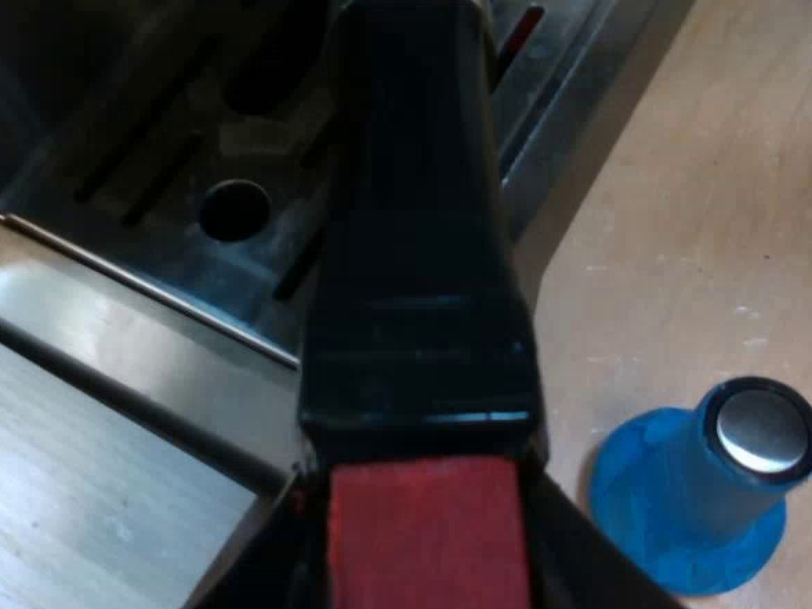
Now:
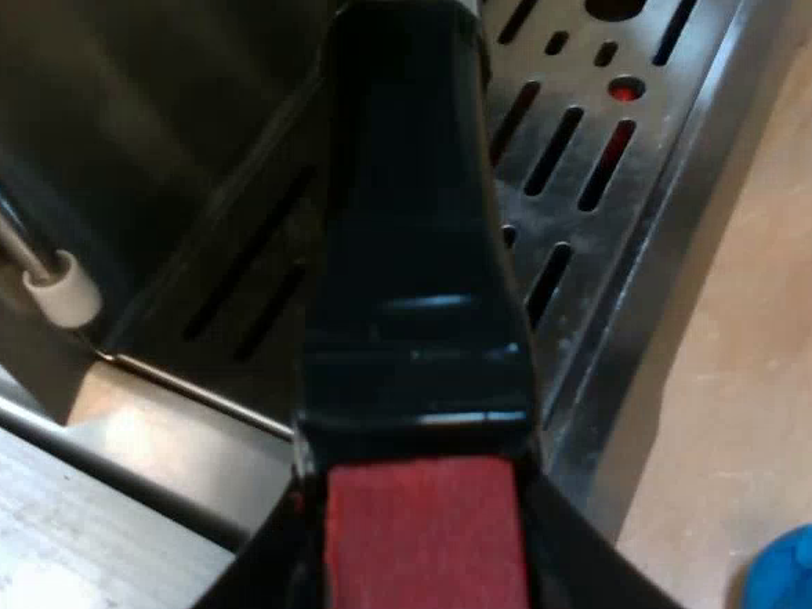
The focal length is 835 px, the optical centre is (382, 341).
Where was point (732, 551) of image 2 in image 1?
[593, 429]
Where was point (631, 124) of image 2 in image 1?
[539, 11]
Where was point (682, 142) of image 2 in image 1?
[586, 31]
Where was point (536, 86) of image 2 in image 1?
out of view
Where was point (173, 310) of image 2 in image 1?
[67, 172]
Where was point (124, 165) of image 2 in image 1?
[10, 20]
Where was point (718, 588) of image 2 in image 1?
[575, 464]
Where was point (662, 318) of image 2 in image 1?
[540, 208]
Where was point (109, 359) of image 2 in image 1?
[0, 218]
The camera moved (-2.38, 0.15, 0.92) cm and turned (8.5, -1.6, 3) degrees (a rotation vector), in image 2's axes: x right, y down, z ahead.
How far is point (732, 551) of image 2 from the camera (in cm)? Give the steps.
Same point in image 1: (593, 429)
Lens distortion: small
Without the rotation = (593, 429) rotated by (-8.5, 1.6, -3) degrees = (632, 546)
Parallax in x = 632 - 732 = -100 px
Pixels from centre = 632 - 382 = 250 px
Depth = (focal length · move right - pixels from centre · move ahead) / parallax = (835 · (-2.38) - 250 · 0.92) / (-100) = (-1987.3 - 230) / (-100) = -2217.3 / (-100) = 22.2 cm
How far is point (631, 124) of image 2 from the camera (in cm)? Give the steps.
Same point in image 1: (539, 11)
Lens distortion: small
Without the rotation = (539, 11) rotated by (-8.5, 1.6, -3) degrees = (542, 138)
Parallax in x = 542 - 631 = -89 px
Pixels from centre = 542 - 382 = 160 px
Depth = (focal length · move right - pixels from centre · move ahead) / parallax = (835 · (-2.38) - 160 · 0.92) / (-89) = (-1987.3 - 147.2) / (-89) = -2134.5 / (-89) = 24.0 cm
